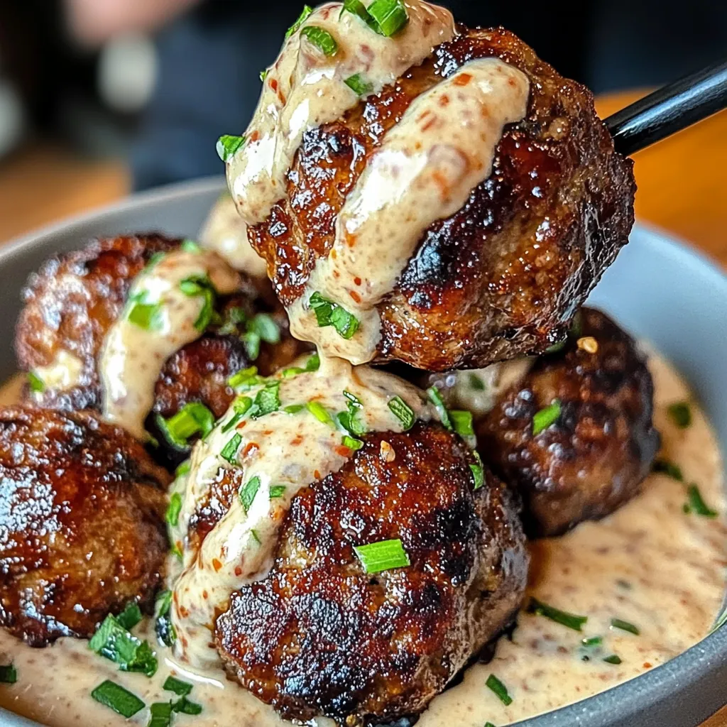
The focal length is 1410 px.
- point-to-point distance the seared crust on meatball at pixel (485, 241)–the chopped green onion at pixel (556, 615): 5.5 centimeters
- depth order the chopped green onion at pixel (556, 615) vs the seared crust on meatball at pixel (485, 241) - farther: the chopped green onion
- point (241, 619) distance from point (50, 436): 3.8 centimeters
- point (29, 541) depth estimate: 17.7 centimeters
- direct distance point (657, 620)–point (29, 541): 8.1 centimeters
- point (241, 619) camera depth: 16.9 centimeters
